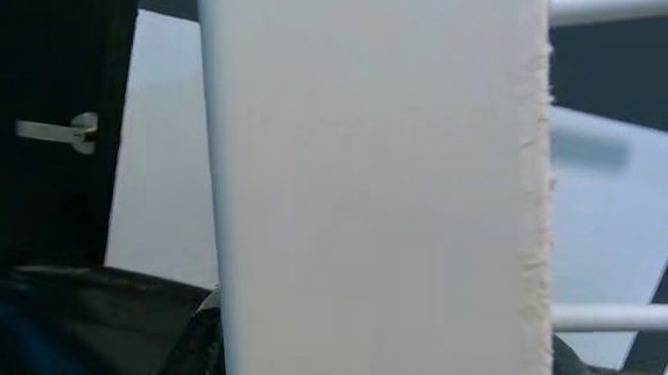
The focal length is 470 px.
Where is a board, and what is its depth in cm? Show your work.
Pixel: (378, 232)
Endpoints: (216, 231), (548, 228)
Size in the image = sqrt((548 - 216)^2 + (231 - 228)^2) = 332 px
Physical size ≈ 4.1 cm
Distance from the camera = focal length * physical size / size in the image = 470 * 4.1 / 332 = 5.8 cm
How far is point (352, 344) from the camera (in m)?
0.059
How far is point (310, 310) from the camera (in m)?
0.059
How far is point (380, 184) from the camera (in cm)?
5.8
